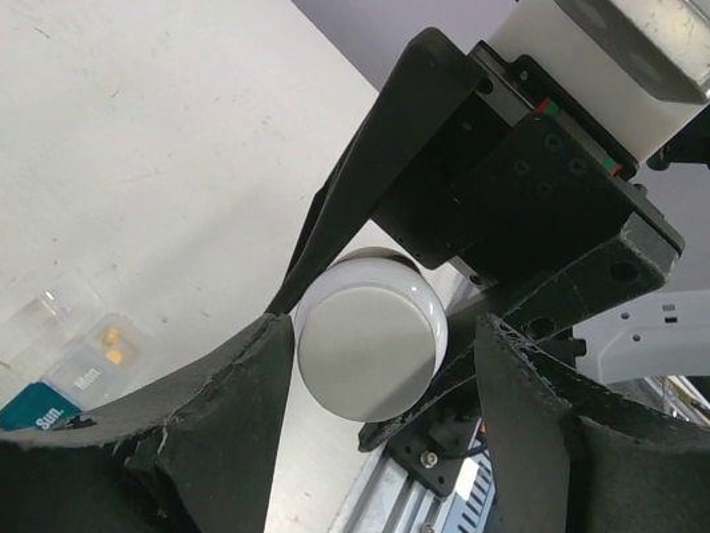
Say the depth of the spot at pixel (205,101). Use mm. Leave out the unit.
470

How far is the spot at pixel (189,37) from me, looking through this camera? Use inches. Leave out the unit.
19.3

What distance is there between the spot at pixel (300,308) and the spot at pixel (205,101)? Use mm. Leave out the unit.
362

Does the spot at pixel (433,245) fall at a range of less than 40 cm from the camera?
Yes.

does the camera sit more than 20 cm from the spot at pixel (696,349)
Yes.

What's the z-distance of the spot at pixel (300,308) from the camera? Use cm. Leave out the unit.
16.6

